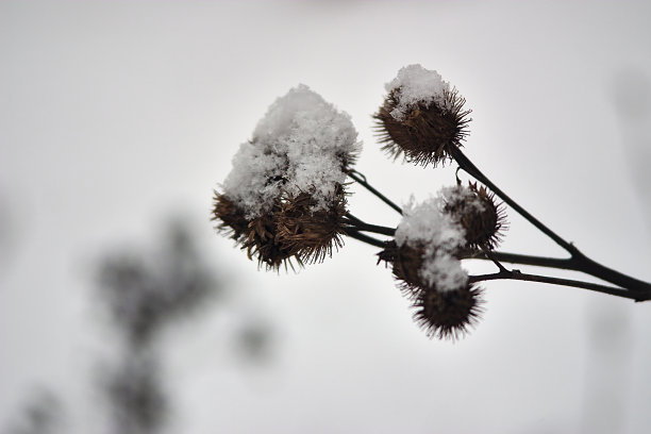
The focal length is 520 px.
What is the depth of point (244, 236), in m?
0.147
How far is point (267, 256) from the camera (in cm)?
14.2
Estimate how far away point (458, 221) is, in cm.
11.6
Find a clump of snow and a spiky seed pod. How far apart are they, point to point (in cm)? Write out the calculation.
Clump of snow: pixel (293, 153), depth ≈ 14.2 cm
Spiky seed pod: pixel (423, 128), depth ≈ 13.4 cm
Difference across the image ≈ 3.5 cm
Depth difference = 14.2 - 13.4 = 0.8 cm
Total distance = √(difference across the image² + depth difference²) = √(3.5² + 0.8²) = 3.6 cm
